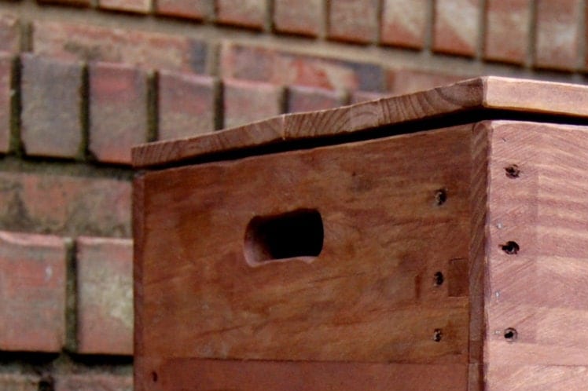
**How long is it, the single brick at (119,46), in centimeters?**
16 centimetres

**How far off is the single brick at (119,46) from whoever took this picture, in centimeters?**
214 centimetres

